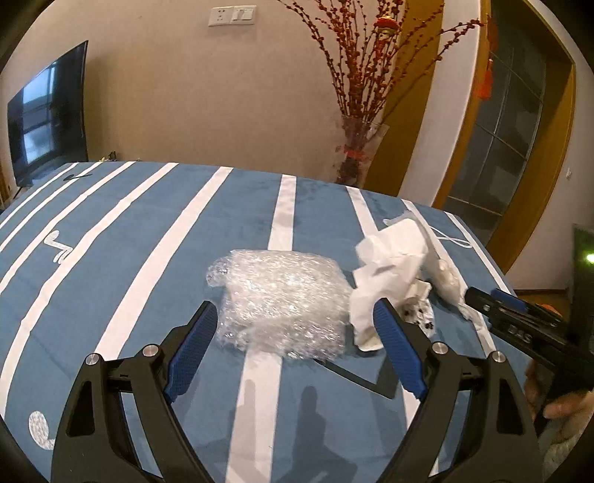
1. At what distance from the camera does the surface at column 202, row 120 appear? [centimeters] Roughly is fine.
around 73 cm
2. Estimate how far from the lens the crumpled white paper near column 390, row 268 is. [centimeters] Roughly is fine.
around 17 cm
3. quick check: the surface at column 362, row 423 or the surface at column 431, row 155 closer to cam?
the surface at column 362, row 423
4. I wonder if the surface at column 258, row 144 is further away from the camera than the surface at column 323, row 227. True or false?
true
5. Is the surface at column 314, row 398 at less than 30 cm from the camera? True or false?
true
